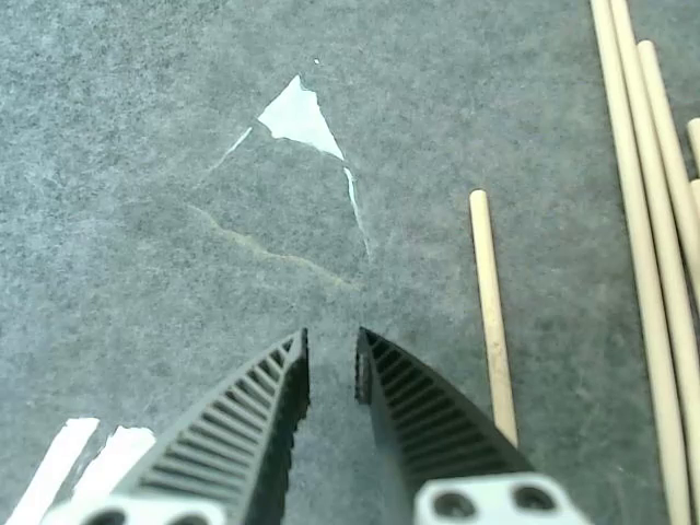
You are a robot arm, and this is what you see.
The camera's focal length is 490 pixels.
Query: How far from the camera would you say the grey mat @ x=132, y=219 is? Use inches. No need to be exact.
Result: The depth is 6 in.
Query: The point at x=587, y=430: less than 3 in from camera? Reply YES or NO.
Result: NO
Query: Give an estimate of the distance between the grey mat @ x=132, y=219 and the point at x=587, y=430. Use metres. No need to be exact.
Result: That's roughly 0.15 m.
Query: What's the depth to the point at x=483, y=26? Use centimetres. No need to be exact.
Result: 18 cm, roughly.
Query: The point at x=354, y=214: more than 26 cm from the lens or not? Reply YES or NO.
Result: NO
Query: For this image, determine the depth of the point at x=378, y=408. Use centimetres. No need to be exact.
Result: Close to 11 cm.
